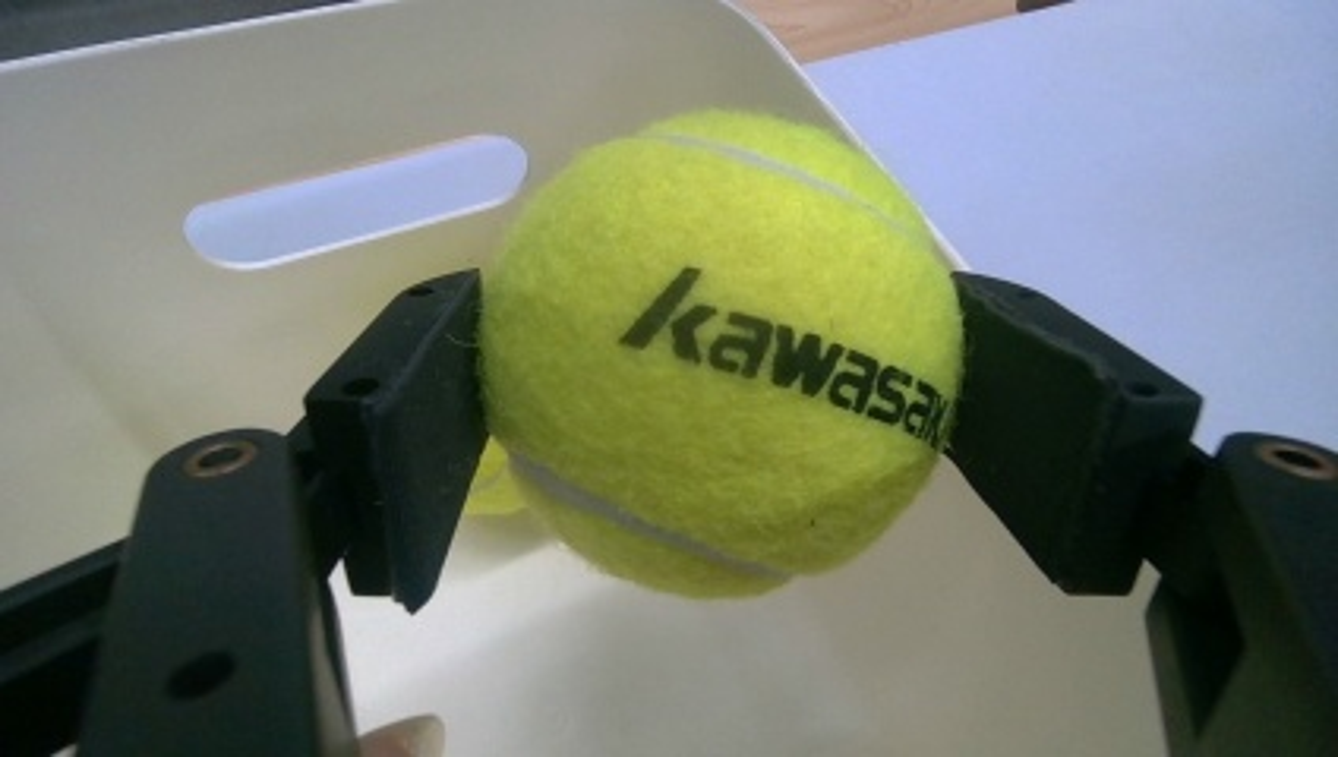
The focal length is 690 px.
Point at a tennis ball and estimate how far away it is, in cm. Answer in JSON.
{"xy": [721, 323], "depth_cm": 6.3}
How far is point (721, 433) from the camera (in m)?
0.07
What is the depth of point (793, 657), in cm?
21.2
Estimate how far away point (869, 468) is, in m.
0.07
